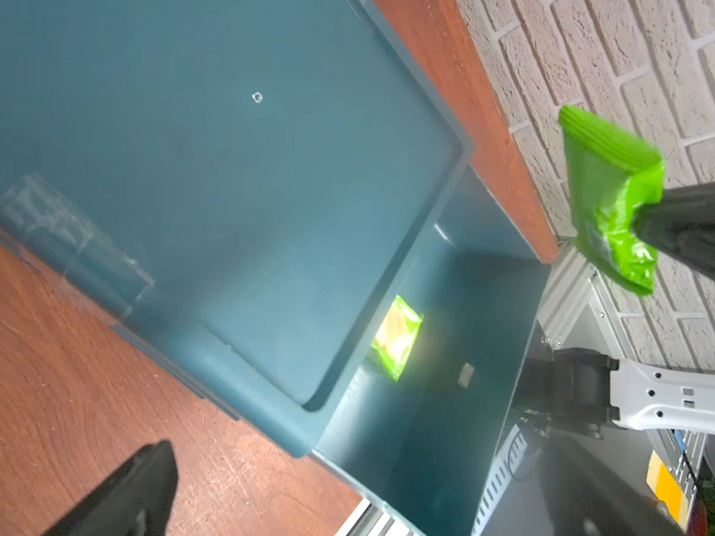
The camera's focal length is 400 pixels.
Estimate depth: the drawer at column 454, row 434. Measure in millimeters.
Estimated at 243 millimeters.

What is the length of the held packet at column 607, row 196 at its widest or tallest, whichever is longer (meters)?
That's around 0.070 meters.

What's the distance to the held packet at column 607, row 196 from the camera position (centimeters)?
Depth: 15.6 centimeters.

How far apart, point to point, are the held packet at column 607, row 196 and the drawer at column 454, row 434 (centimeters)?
Roughly 16.2 centimeters in a straight line.

